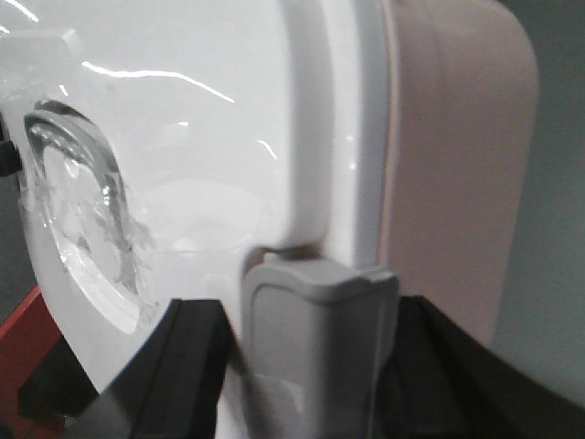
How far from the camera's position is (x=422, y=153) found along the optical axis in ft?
0.314

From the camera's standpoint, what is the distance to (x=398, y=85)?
8.6 cm

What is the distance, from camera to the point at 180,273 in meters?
0.135

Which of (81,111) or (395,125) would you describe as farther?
(81,111)

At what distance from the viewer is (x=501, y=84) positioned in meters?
0.107

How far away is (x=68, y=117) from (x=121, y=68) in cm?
5.2

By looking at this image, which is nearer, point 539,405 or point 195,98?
point 539,405

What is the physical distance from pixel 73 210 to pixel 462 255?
162 millimetres

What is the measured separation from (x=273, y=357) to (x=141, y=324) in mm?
111

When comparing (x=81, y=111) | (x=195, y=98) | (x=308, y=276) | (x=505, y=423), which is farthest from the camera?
(x=81, y=111)

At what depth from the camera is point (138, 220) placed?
0.151m

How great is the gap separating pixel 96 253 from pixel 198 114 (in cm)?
11.3

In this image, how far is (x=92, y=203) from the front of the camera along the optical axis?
17.5 centimetres

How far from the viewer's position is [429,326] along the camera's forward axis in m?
0.095

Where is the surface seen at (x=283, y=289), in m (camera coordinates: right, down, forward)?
(-0.002, 0.017, 0.088)

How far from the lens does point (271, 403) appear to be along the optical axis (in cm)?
10.2

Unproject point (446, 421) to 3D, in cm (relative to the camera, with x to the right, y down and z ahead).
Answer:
(2.4, 3.4, 7.3)
